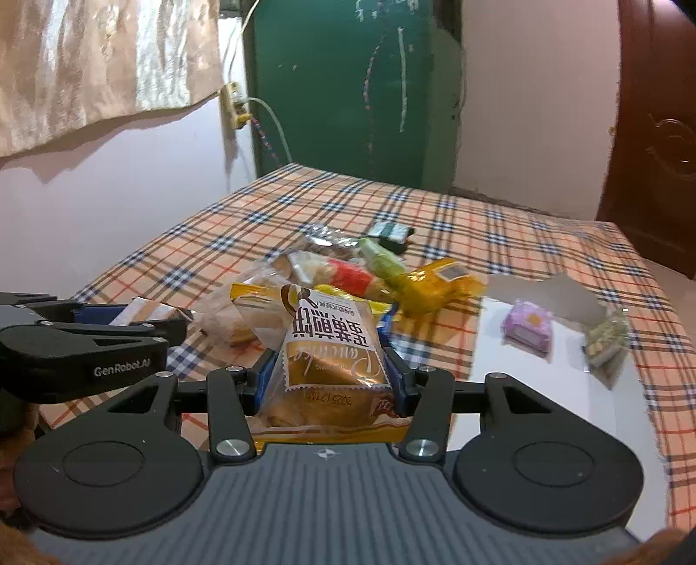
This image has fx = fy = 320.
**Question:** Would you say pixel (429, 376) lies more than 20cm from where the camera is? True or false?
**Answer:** false

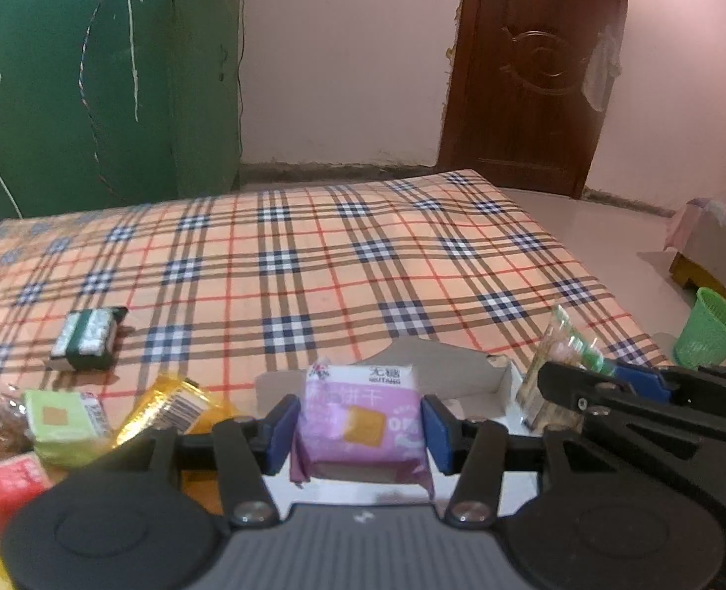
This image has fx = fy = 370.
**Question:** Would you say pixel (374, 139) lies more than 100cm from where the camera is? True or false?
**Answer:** true

